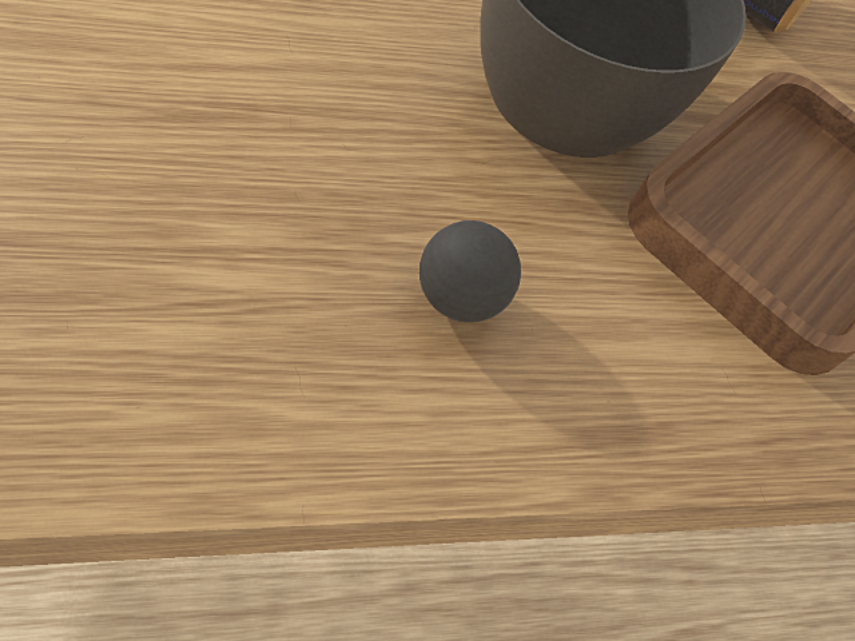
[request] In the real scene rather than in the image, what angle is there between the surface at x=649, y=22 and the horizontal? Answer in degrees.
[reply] 74
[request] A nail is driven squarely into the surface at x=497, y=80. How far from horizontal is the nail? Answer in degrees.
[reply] 18
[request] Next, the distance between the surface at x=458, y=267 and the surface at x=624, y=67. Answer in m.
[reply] 0.115
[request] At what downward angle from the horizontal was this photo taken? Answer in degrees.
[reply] 58
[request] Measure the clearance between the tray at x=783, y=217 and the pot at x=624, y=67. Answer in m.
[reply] 0.012
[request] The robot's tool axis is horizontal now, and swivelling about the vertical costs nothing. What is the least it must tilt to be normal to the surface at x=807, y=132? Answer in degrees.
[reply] 90
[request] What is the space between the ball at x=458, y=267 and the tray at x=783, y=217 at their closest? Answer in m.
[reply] 0.080
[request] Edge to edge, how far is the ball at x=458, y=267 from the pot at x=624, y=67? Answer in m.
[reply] 0.073
